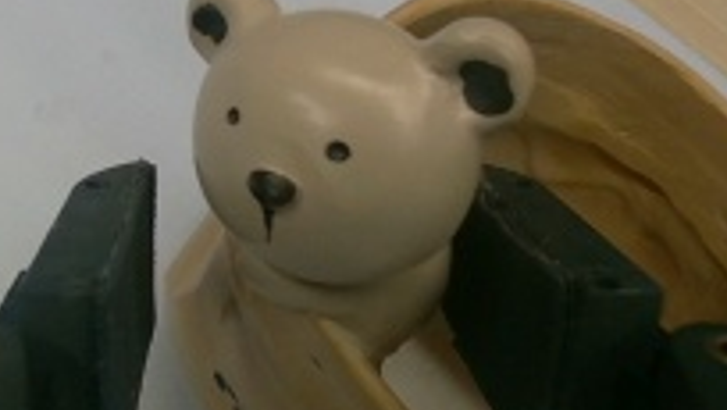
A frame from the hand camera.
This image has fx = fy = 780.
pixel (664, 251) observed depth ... 0.136 meters
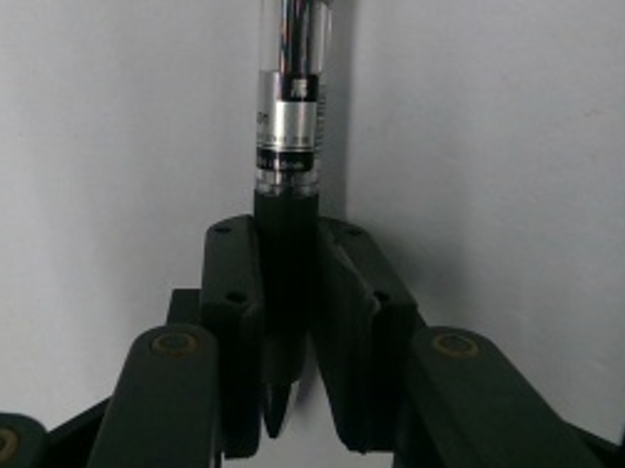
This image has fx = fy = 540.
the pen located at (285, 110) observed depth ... 0.080 meters
